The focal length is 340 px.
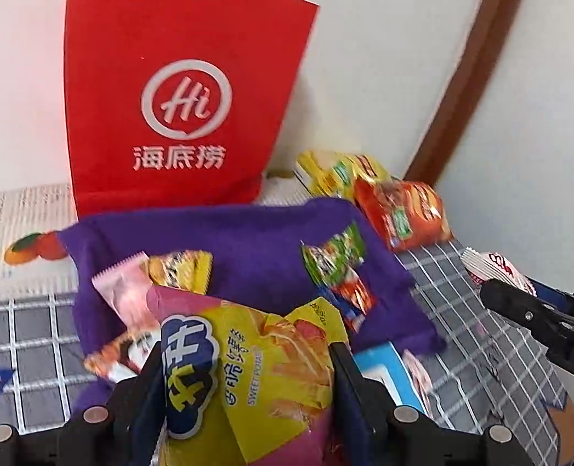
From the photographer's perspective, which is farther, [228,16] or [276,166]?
[276,166]

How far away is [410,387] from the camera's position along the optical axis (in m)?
0.24

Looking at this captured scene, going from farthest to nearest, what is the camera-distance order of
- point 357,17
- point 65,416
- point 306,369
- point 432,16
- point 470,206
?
point 470,206, point 432,16, point 357,17, point 65,416, point 306,369

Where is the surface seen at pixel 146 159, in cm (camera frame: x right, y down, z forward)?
(-13.9, -7.7, 31.3)

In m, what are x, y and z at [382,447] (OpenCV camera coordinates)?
(0.024, 0.049, 0.065)

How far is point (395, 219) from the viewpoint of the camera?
45.8 centimetres

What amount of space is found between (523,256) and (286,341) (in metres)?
0.68

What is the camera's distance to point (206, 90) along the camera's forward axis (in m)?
0.29

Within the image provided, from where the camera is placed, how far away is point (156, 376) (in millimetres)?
85

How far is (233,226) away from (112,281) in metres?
0.16

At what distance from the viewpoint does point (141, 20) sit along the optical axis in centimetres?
21.2

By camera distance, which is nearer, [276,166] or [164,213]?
[164,213]

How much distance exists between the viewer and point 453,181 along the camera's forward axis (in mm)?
704

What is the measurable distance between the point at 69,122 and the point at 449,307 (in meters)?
0.50

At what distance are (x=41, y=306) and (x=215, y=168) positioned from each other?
0.23 m

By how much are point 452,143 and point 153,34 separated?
661mm

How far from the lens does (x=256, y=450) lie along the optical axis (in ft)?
0.26

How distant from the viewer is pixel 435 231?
1.649ft

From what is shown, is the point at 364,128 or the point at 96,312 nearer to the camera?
the point at 96,312

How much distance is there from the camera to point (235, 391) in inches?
3.22

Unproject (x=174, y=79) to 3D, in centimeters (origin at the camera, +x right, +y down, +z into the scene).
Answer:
(-9.5, -13.8, 26.4)

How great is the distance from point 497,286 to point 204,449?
18.2 cm

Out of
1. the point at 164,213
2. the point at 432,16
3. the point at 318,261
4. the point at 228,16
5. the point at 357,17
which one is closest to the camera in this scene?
the point at 228,16
